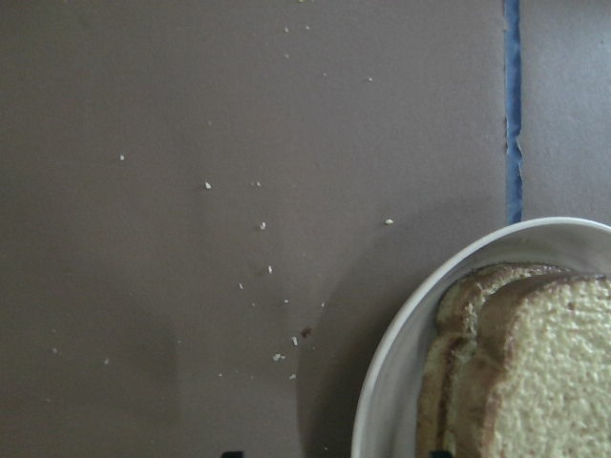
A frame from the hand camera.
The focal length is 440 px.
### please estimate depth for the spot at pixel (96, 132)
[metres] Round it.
0.17 metres.

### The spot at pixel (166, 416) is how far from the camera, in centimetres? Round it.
18 centimetres.

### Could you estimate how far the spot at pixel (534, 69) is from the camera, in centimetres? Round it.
23 centimetres.

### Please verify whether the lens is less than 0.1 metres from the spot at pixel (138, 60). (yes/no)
No.

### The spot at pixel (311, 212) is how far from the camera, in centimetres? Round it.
20 centimetres.

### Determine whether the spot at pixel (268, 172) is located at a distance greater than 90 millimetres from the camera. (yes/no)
Yes.

